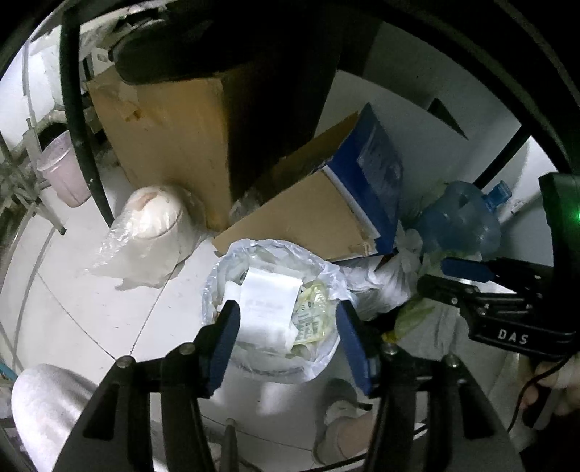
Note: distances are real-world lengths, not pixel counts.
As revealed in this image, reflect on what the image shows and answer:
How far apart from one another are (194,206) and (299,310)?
0.391 metres

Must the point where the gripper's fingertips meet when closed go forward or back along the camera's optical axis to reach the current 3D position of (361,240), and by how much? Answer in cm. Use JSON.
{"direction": "forward", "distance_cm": 17.6}

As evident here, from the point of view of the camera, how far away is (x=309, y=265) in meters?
0.382

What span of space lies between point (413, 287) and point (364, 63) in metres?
0.714

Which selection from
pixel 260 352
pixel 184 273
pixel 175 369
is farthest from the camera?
pixel 184 273

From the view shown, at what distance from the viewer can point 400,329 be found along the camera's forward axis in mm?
428

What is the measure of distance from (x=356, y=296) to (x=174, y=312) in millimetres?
467

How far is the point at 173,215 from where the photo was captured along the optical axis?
18.45 inches

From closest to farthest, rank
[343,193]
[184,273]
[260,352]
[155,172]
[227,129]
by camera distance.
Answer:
[343,193]
[260,352]
[227,129]
[155,172]
[184,273]

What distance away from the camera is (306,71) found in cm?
40.3

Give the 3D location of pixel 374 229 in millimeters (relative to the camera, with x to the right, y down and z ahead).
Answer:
(129, -28, 309)

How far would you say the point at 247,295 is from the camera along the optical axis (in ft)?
1.312

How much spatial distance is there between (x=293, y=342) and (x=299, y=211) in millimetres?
219

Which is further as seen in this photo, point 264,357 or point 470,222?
point 470,222

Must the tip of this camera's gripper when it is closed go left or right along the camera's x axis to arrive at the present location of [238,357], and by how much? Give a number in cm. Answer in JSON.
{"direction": "left", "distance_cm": 6.9}

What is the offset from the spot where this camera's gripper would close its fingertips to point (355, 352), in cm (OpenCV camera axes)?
(2.9, 0.9, -4.6)

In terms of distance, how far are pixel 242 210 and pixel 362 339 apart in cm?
50.6

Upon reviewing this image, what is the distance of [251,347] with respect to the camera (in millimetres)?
325

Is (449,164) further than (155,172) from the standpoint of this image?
No

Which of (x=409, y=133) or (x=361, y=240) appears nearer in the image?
(x=361, y=240)

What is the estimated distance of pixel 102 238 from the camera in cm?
58.0

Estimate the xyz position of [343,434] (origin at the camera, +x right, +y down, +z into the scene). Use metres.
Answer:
(0.117, 0.382, 0.330)

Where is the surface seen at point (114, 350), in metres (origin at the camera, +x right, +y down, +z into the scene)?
(-0.489, 0.290, 0.443)

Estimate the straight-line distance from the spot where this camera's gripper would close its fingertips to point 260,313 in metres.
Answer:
0.263

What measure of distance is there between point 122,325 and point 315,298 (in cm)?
54.7

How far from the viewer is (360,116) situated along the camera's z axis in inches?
12.72

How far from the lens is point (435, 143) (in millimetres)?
403
